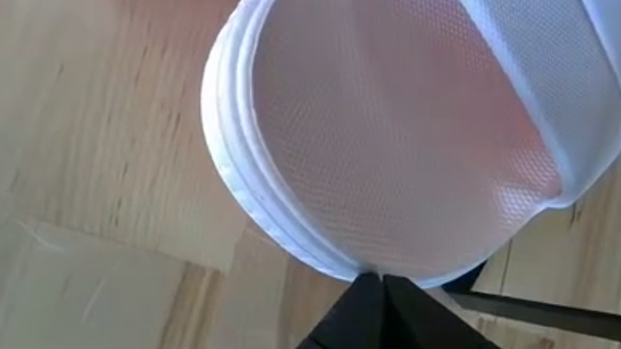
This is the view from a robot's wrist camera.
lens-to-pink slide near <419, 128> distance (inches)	5.0
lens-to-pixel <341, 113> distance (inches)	4.7
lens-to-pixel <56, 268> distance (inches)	4.2
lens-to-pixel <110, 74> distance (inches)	4.5
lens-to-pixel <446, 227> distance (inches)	5.0
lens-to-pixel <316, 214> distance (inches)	4.4
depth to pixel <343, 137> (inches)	4.6
